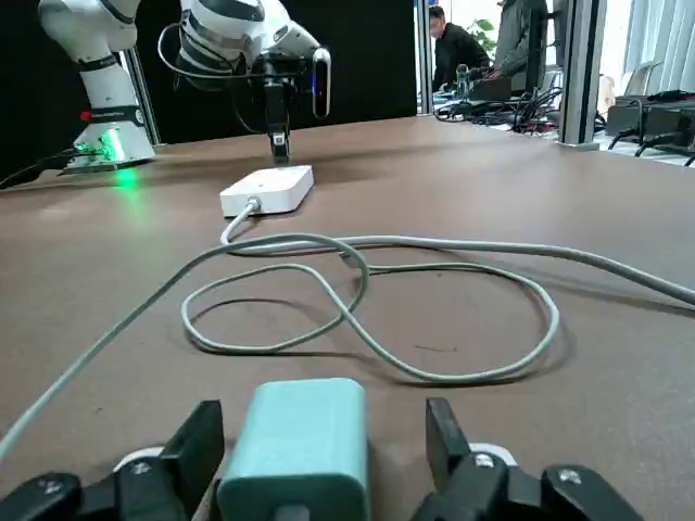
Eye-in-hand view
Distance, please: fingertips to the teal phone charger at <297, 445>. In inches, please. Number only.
1.2

